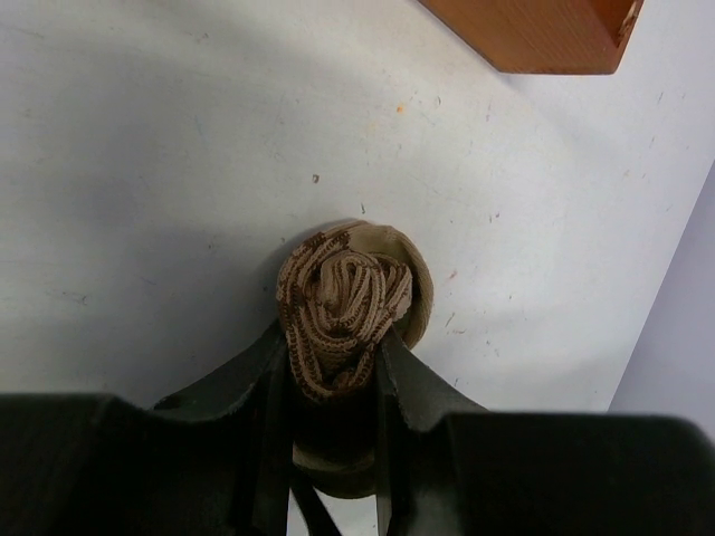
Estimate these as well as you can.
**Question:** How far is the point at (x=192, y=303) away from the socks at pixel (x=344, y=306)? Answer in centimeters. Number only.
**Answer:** 4.5

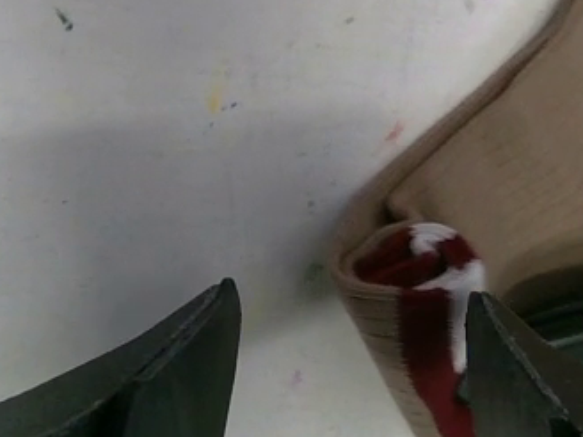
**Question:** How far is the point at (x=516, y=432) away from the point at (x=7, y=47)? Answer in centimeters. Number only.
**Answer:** 10.3

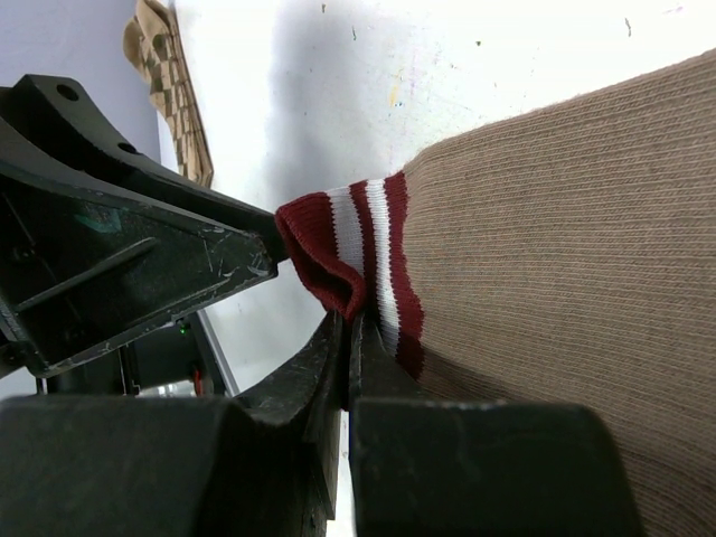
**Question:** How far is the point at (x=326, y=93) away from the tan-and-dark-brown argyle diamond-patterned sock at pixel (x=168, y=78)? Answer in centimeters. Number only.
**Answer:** 30.9

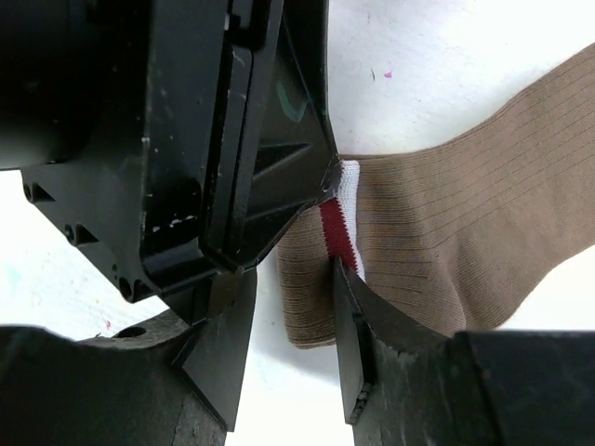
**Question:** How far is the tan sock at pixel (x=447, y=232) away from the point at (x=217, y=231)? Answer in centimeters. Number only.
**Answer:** 12.7

